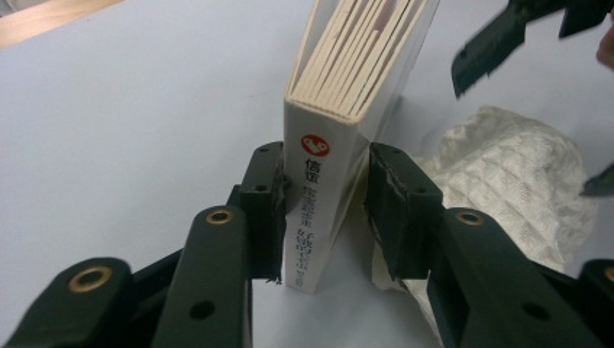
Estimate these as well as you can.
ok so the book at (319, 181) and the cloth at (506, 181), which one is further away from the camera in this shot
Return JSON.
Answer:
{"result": "cloth"}
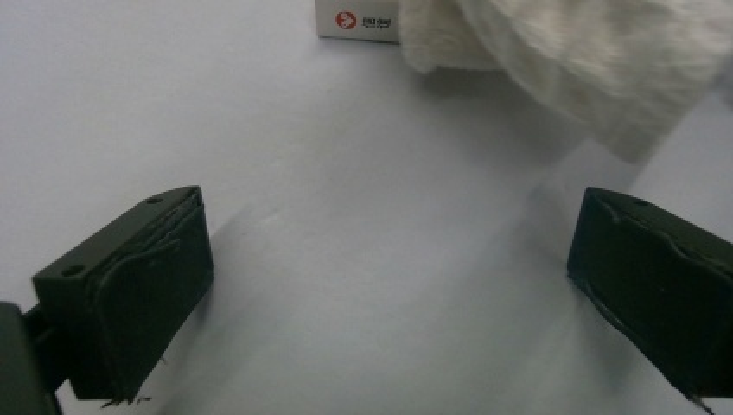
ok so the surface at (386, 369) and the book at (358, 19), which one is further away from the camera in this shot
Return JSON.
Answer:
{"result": "book at (358, 19)"}
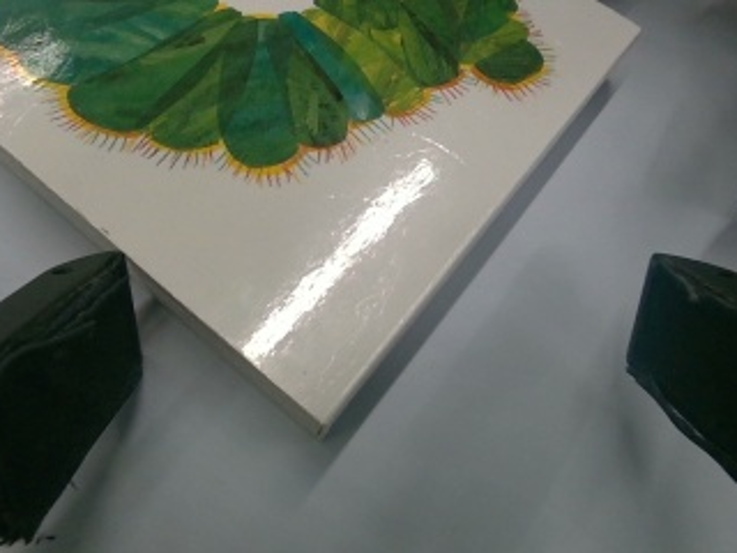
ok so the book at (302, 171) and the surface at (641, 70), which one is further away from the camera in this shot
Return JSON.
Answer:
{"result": "surface at (641, 70)"}
